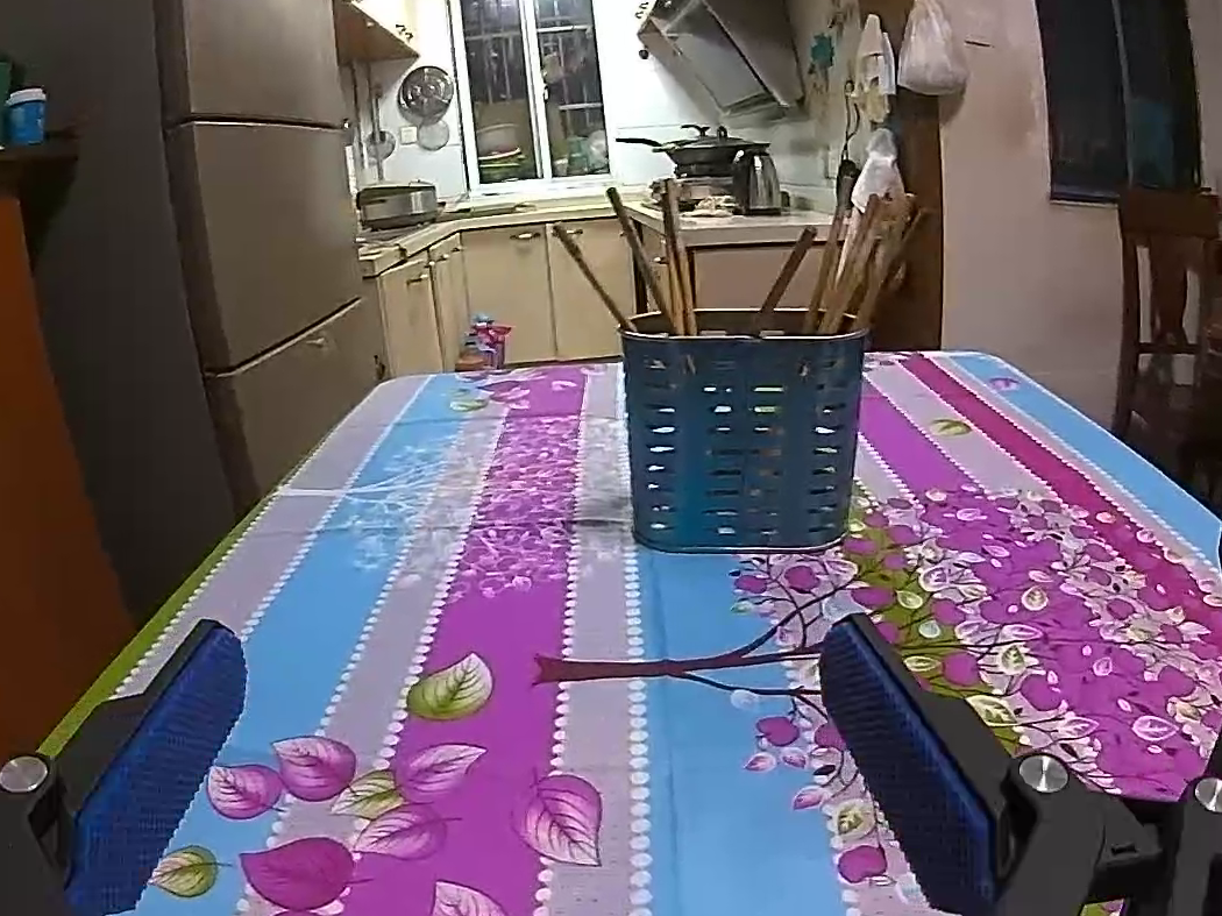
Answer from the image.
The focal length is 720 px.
**Question:** Tell me how wide the blue slotted utensil holder is.
**Answer:** 14.4 centimetres

**Question:** Which is nearer to the camera, would you say: the blue slotted utensil holder or the tall fridge?
**Answer:** the blue slotted utensil holder

